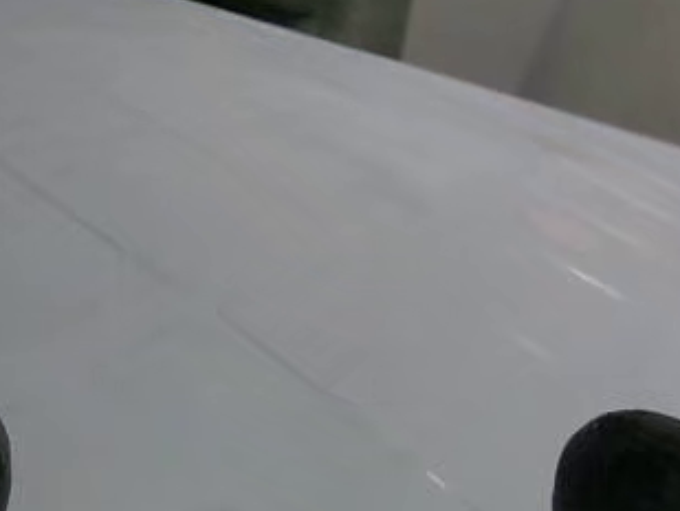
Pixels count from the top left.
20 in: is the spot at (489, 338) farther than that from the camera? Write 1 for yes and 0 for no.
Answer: 0
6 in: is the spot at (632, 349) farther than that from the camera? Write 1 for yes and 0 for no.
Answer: 1
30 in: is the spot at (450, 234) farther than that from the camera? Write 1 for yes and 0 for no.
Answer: 0
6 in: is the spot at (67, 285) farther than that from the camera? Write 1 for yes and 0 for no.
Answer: 1
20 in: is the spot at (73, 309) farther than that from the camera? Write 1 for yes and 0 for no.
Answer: 0
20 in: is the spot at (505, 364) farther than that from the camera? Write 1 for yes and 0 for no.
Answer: 0
